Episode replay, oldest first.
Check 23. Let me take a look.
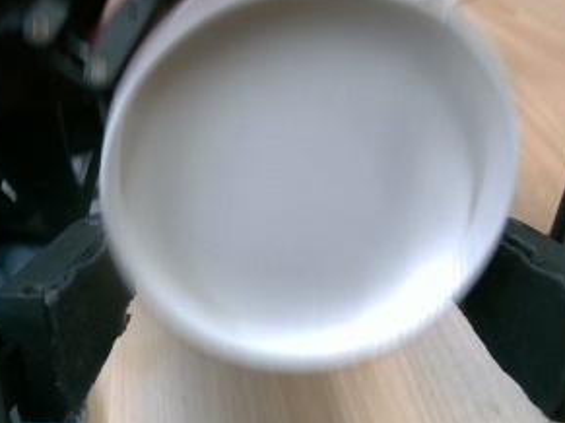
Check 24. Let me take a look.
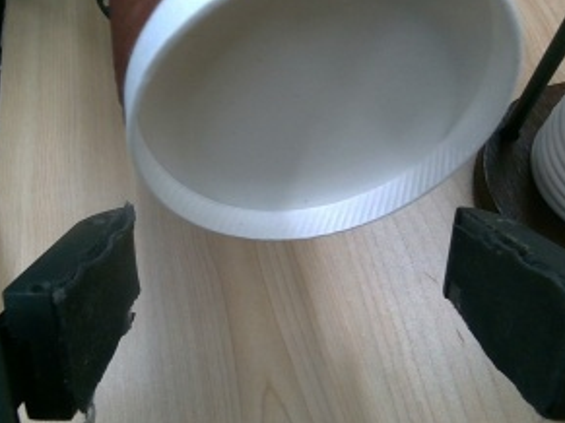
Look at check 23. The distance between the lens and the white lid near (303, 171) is 7.9 cm.
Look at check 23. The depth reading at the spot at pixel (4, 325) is 6.2 cm.
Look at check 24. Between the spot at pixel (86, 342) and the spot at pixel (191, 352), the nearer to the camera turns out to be the spot at pixel (86, 342).
